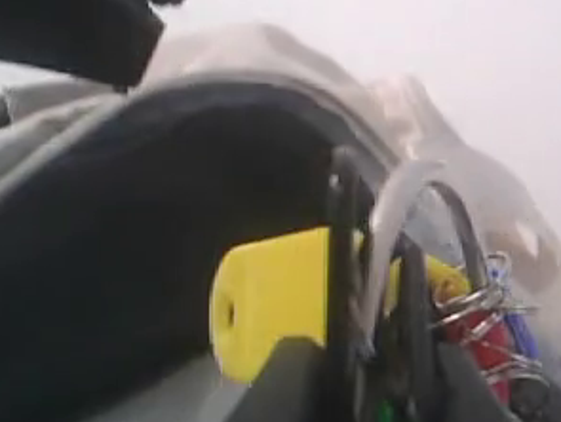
Q1. When you look at this photo, can you tell me which of the two, the point at <468, 402> or the point at <253, 10>, is positioned farther away from the camera that took it?
A1. point at <253, 10>

Q2. how far is it the point at <508, 162> to the point at <468, 402>
Measure in inches. Number only.
A2. 18.9

Q3. Please tell me the depth of the point at <508, 162> as seen from the camera. Measure in inches. Number only.
A3. 22.1

Q4. which one is more distant the point at <554, 115> or the point at <160, 284>
A4. point at <554, 115>

Q5. Where along the depth axis is the point at <548, 76>, counting from the camera? Measure in inches. Number only.
A5. 23.8

